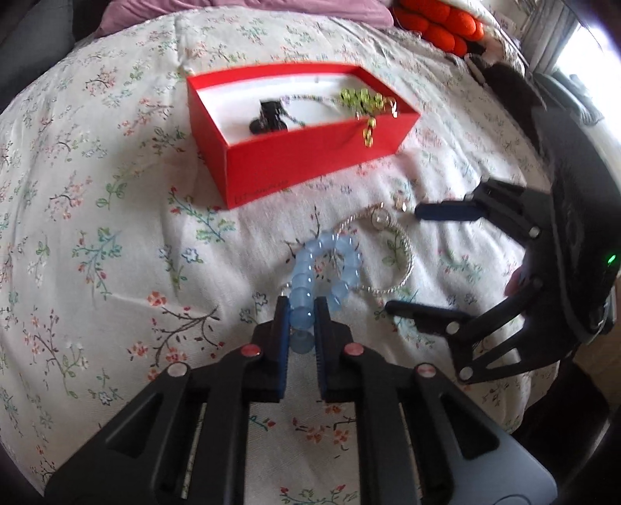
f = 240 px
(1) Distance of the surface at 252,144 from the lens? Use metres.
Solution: About 0.111m
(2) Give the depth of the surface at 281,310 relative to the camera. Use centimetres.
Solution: About 10.4cm
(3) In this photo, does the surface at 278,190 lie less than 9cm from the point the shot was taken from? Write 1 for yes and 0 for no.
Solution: 0
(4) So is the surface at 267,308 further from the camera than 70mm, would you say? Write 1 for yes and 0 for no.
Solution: 1
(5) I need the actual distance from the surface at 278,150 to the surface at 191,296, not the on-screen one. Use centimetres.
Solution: About 9.4cm
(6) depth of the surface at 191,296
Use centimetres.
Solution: About 11.9cm
